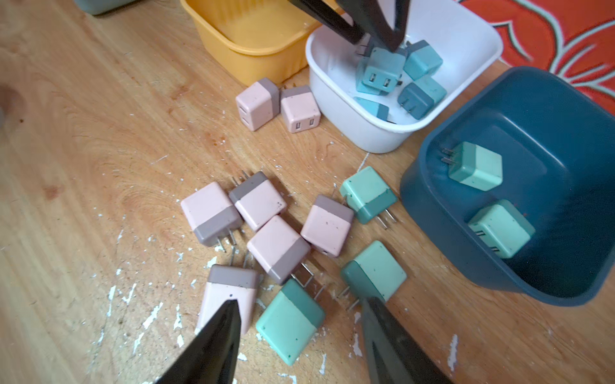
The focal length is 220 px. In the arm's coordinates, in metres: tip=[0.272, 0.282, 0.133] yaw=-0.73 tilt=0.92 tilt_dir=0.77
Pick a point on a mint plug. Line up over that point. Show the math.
Mint plug: at (289, 320)
Going straight down, the gripper lands at: (291, 304)
Gap right in the picture ≈ -0.001 m
Gap up in the picture ≈ -0.011 m
Picture right, in the arm's axes = (cos(yaw), sin(yaw)) = (cos(-0.73), sin(-0.73)) = (0.745, -0.667)
Picture up, in the arm's axes = (-sin(yaw), cos(yaw)) = (0.667, 0.745)
Move = gap right × picture right + gap up × picture up = -0.001 × (0.745, -0.667) + (-0.011) × (0.667, 0.745) = (-0.008, -0.008) m
Goal = tip + move = (0.272, 0.282) + (-0.008, -0.008) = (0.264, 0.274) m
Length of the move = √((-0.008)² + (-0.008)²) = 0.011 m
Lined up before the move (within 0.02 m)? 0.011 < 0.02, so yes
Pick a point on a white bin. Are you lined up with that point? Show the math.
White bin: at (349, 109)
Going straight down, the gripper lands at: (291, 304)
Gap right in the picture ≈ 0.056 m
Gap up in the picture ≈ 0.172 m
Picture right, in the arm's axes = (cos(yaw), sin(yaw)) = (cos(-0.73), sin(-0.73)) = (0.745, -0.667)
Picture up, in the arm's axes = (-sin(yaw), cos(yaw)) = (0.667, 0.745)
Move = gap right × picture right + gap up × picture up = 0.056 × (0.745, -0.667) + 0.172 × (0.667, 0.745) = (0.156, 0.091) m
Goal = tip + move = (0.272, 0.282) + (0.156, 0.091) = (0.428, 0.373) m
Length of the move = √(0.156² + 0.091²) = 0.181 m
Lined up (within 0.02 m)? 0.181 ≥ 0.02, so no
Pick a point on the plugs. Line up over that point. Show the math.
Plugs: at (276, 247)
Going straight down, the gripper lands at: (291, 304)
Gap right in the picture ≈ -0.014 m
Gap up in the picture ≈ 0.043 m
Picture right, in the arm's axes = (cos(yaw), sin(yaw)) = (cos(-0.73), sin(-0.73)) = (0.745, -0.667)
Picture up, in the arm's axes = (-sin(yaw), cos(yaw)) = (0.667, 0.745)
Move = gap right × picture right + gap up × picture up = -0.014 × (0.745, -0.667) + 0.043 × (0.667, 0.745) = (0.018, 0.041) m
Goal = tip + move = (0.272, 0.282) + (0.018, 0.041) = (0.290, 0.323) m
Length of the move = √(0.018² + 0.041²) = 0.045 m
Lined up before the move (within 0.02 m)? 0.045 ≥ 0.02, so no
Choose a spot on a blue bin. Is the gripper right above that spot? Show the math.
Blue bin: at (433, 205)
Going straight down, the gripper lands at: (291, 304)
Gap right in the picture ≈ 0.122 m
Gap up in the picture ≈ 0.074 m
Picture right, in the arm's axes = (cos(yaw), sin(yaw)) = (cos(-0.73), sin(-0.73)) = (0.745, -0.667)
Picture up, in the arm's axes = (-sin(yaw), cos(yaw)) = (0.667, 0.745)
Move = gap right × picture right + gap up × picture up = 0.122 × (0.745, -0.667) + 0.074 × (0.667, 0.745) = (0.140, -0.026) m
Goal = tip + move = (0.272, 0.282) + (0.140, -0.026) = (0.412, 0.256) m
Length of the move = √(0.140² + (-0.026)²) = 0.142 m
Lined up (within 0.02 m)? 0.142 ≥ 0.02, so no
